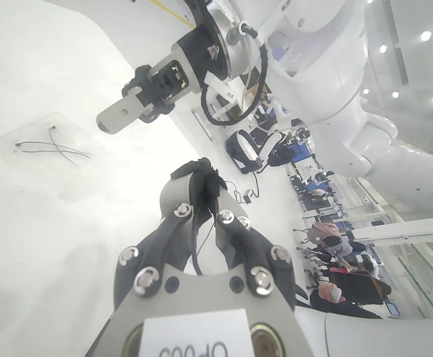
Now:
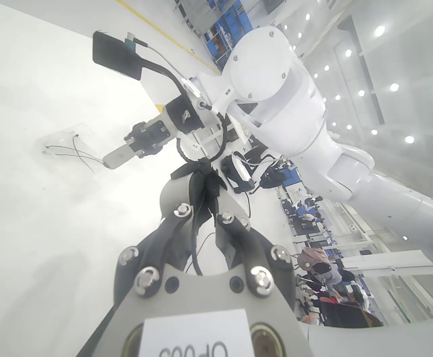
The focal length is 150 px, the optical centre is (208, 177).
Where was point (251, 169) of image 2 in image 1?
[258, 147]
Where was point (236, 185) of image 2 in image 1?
[243, 165]
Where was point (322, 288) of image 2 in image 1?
[332, 259]
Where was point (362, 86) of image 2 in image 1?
[384, 39]
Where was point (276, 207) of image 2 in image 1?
[285, 184]
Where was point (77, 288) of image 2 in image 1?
[77, 292]
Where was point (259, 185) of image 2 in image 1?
[267, 163]
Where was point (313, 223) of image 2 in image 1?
[323, 198]
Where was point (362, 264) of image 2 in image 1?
[373, 235]
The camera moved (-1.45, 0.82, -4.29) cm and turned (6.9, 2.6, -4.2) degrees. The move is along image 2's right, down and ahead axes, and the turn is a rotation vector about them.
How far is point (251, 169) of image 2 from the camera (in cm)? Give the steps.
Match in image 1: (258, 147)
Lens distortion: small
Without the rotation = (258, 147) rotated by (-6.9, -2.6, 4.2) degrees = (251, 169)
Parallax in x = 251 - 251 = 0 px, too small to triangulate
Estimated depth ≈ 270.7 cm
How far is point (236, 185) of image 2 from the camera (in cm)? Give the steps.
Match in image 1: (243, 165)
Lens distortion: small
Without the rotation = (243, 165) rotated by (-6.9, -2.6, 4.2) degrees = (236, 185)
Parallax in x = 236 - 236 = 0 px, too small to triangulate
Estimated depth ≈ 265.5 cm
